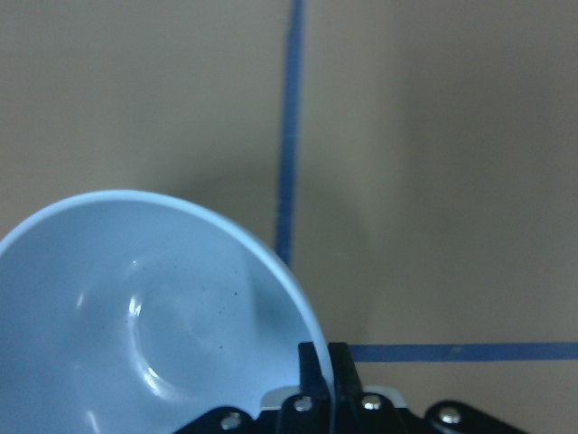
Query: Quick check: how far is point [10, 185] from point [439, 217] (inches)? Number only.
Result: 9.9
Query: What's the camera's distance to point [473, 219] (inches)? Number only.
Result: 10.1
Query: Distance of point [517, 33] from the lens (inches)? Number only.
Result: 10.2
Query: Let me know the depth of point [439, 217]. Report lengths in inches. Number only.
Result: 10.1
